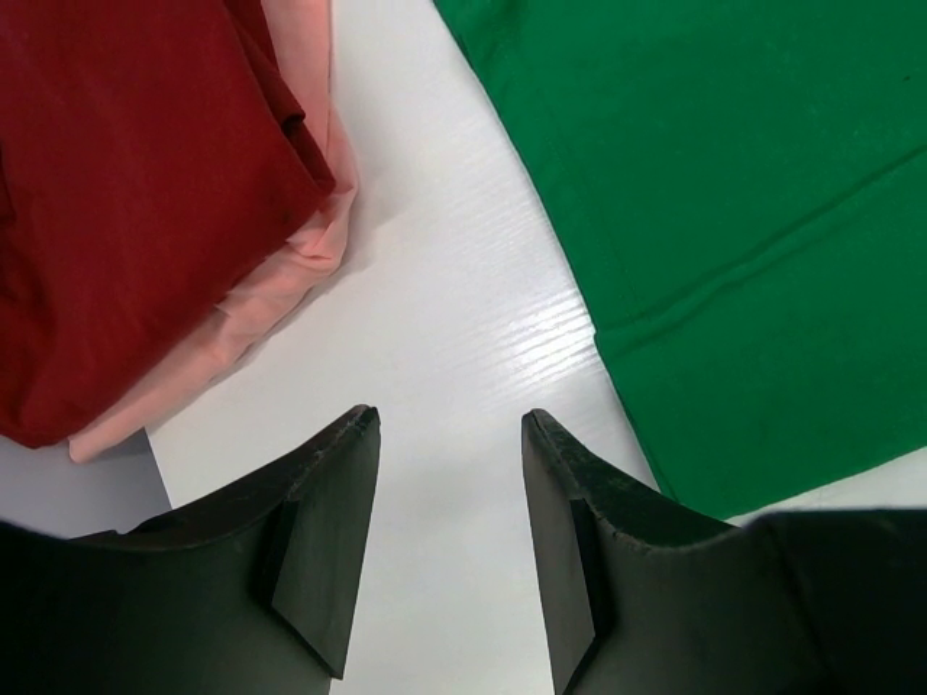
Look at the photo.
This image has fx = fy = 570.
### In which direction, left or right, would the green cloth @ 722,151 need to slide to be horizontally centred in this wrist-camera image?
left

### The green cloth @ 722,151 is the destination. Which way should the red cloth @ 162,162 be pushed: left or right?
right

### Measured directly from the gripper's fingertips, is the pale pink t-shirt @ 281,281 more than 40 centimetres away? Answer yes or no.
no

